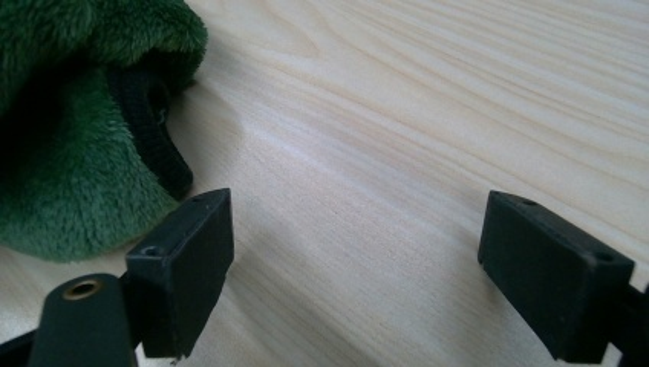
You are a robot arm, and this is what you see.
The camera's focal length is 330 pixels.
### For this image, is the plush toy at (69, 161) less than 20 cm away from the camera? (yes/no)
Yes.

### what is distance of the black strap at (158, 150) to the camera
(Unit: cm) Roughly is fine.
About 11 cm.

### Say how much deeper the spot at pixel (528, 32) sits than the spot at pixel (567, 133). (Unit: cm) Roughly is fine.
About 3 cm.

